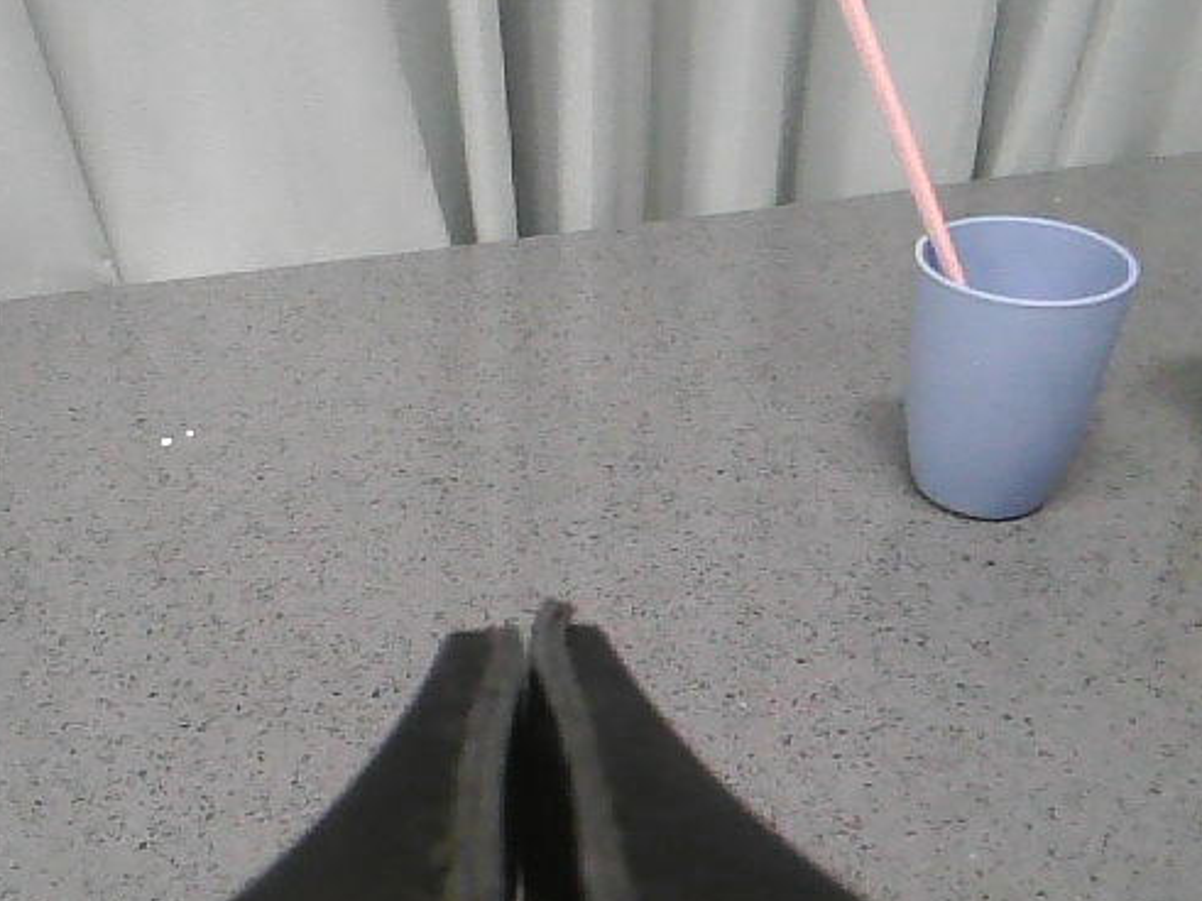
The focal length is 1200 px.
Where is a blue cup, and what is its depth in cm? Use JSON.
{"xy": [1012, 348], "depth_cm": 43.5}
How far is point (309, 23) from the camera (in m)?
0.65
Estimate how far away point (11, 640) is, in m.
0.45
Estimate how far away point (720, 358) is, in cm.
61.3
